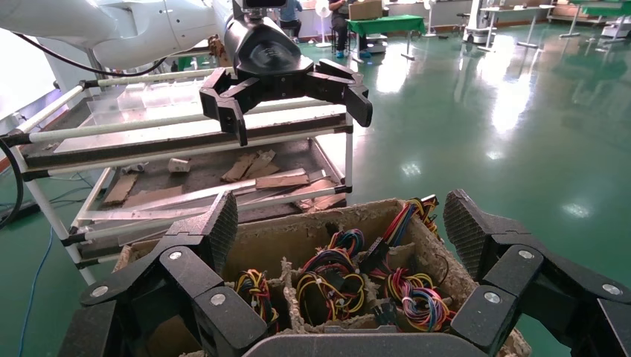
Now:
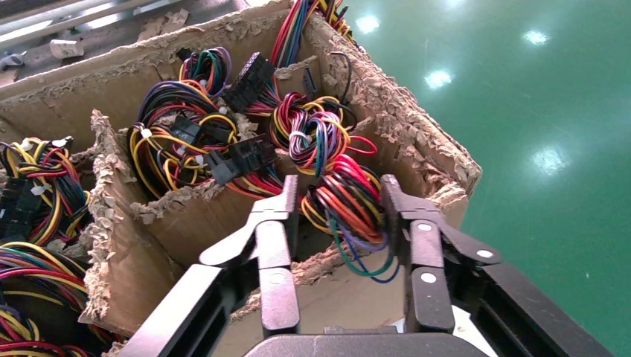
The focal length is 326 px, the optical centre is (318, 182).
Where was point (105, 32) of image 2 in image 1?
[209, 157]
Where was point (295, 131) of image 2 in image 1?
[406, 296]
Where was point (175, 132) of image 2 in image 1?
[329, 281]
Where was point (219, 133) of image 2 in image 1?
[354, 286]
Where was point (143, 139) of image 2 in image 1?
[311, 282]
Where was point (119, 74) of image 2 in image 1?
[287, 230]
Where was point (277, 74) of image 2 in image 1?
[389, 251]
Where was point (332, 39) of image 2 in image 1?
[428, 237]
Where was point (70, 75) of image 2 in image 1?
[259, 227]
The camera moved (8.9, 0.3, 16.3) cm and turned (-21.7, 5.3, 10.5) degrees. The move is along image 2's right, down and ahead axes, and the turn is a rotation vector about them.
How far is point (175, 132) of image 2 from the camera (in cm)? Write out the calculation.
Same point in image 1: (329, 281)
Lens distortion: small
Corrected for the turn = (329, 281) rotated by (21.7, -5.3, -10.5) degrees = (305, 154)
Parallax in x = 305 - 175 = 130 px
Pixels from centre = 305 - 318 = -13 px
Depth = (focal length · move right - pixels from centre · move ahead) / parallax = (326 · 8.9 - (-13) · 16.3) / 130 = (2901.4 - (-211.9)) / 130 = 3113.3 / 130 = 23.9 cm
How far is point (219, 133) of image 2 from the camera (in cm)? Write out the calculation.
Same point in image 1: (354, 286)
Lens distortion: small
Corrected for the turn = (354, 286) rotated by (21.7, -5.3, -10.5) degrees = (329, 154)
Parallax in x = 329 - 219 = 110 px
Pixels from centre = 329 - 318 = 11 px
Depth = (focal length · move right - pixels from centre · move ahead) / parallax = (326 · 8.9 - 11 · 16.3) / 110 = (2901.4 - 179.3) / 110 = 2722.1 / 110 = 24.7 cm
